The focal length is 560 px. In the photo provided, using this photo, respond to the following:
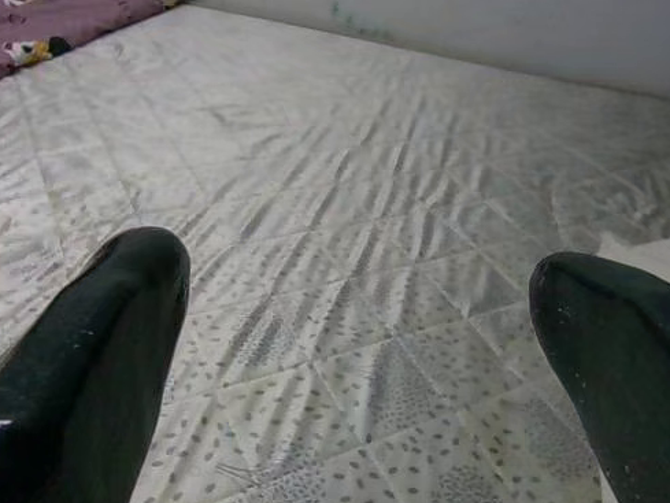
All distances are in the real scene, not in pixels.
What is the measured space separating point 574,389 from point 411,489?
40.6 cm

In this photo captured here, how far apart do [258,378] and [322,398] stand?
63mm

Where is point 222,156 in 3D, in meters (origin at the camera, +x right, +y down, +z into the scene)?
(-0.169, -0.143, 0.833)

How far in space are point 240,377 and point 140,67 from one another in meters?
0.772

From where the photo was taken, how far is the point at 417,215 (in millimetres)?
770

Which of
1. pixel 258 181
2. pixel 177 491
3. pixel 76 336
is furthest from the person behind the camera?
pixel 258 181

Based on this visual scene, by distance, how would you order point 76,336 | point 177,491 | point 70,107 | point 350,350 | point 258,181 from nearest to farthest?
point 76,336 → point 177,491 → point 350,350 → point 258,181 → point 70,107

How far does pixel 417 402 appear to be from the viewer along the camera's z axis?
1.734ft

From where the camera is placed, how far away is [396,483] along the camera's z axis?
1.517 ft

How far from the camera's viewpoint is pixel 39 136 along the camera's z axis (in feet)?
2.720

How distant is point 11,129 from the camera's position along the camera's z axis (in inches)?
32.93

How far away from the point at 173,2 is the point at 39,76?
0.490 meters

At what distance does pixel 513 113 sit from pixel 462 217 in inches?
16.26

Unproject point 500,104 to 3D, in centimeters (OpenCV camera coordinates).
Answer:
(33.2, -29.4, 110.7)

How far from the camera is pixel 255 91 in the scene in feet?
3.375

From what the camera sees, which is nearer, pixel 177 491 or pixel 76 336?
pixel 76 336

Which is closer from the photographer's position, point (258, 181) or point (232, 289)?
point (232, 289)

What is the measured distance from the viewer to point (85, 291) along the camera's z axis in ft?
0.245

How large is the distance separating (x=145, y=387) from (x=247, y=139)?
2.730 feet

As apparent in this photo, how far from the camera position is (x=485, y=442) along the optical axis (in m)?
0.505

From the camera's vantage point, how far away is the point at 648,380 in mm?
72

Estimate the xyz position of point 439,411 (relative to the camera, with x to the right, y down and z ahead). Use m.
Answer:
(0.097, 0.149, 0.524)

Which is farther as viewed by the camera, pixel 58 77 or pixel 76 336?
pixel 58 77
